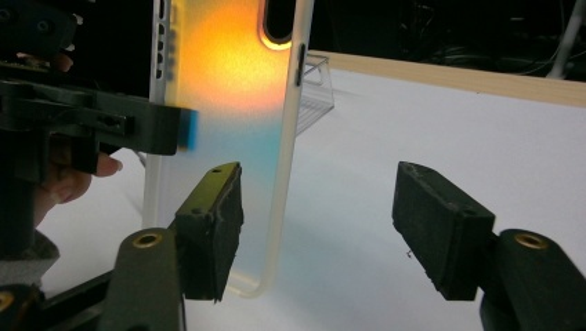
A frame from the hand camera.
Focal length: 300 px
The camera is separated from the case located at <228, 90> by 13.5 cm.
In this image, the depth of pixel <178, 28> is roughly 14.0 cm.
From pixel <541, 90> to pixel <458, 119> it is 13.0 cm.
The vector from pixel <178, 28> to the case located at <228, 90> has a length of 4.0 cm.
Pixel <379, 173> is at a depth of 31.4 cm.
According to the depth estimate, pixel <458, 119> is 34.8 cm from the camera.
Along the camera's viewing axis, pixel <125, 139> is 13.7 cm out.
